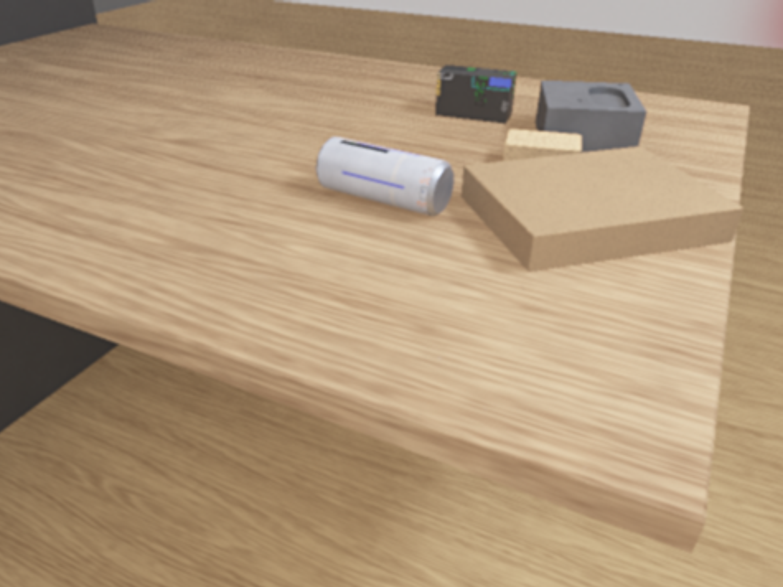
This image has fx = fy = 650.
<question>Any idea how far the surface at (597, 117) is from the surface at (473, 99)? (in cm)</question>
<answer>18 cm</answer>
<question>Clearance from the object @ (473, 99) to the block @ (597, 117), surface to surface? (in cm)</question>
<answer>3 cm</answer>
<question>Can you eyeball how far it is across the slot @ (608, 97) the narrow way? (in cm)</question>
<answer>4 cm</answer>
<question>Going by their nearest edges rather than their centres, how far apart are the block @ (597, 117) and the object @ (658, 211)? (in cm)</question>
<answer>6 cm</answer>
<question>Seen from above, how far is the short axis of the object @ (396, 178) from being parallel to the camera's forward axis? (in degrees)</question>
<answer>30°</answer>
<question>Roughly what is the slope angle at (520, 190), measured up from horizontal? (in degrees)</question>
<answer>0°</answer>
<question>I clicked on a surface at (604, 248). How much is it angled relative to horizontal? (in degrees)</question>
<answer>90°</answer>
